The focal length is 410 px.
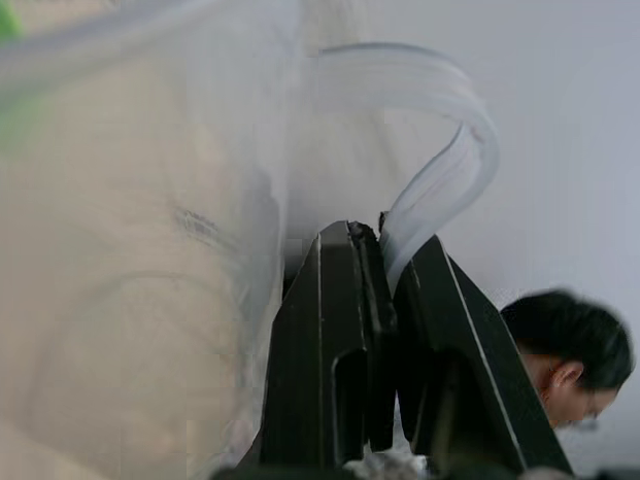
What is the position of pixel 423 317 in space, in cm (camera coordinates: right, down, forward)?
(1.5, 1.2, 6.0)

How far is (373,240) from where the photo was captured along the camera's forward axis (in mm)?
73

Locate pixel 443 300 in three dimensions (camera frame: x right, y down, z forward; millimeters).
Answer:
(19, 9, 62)

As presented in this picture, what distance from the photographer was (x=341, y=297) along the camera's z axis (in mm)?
62

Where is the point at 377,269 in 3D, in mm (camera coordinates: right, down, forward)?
(10, 5, 68)

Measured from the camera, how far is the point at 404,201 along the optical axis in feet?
0.242

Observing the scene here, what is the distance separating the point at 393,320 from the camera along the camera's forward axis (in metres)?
0.063

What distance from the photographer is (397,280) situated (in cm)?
6.7

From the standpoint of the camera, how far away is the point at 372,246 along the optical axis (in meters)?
0.072

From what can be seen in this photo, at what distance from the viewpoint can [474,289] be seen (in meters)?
0.065

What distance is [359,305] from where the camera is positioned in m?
0.062

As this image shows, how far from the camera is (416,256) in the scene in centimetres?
6.8
